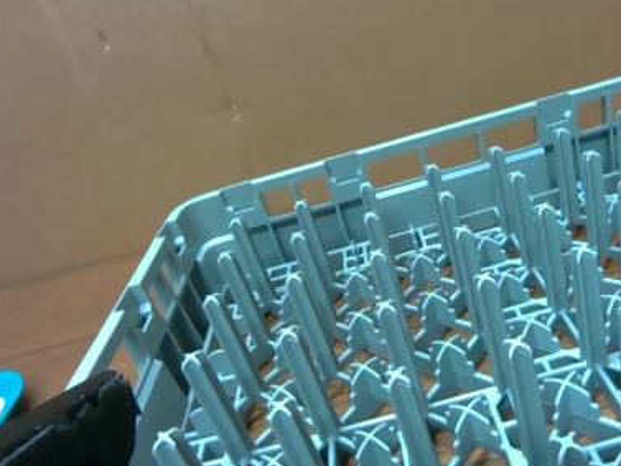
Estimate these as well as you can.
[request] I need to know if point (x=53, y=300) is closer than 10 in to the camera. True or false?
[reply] False
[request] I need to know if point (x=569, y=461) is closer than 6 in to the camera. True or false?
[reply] False
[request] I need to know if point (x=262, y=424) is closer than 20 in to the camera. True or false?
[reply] True
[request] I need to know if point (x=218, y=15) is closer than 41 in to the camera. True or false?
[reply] True
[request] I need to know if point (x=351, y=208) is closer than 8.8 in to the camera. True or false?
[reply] False
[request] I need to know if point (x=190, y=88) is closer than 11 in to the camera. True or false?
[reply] False
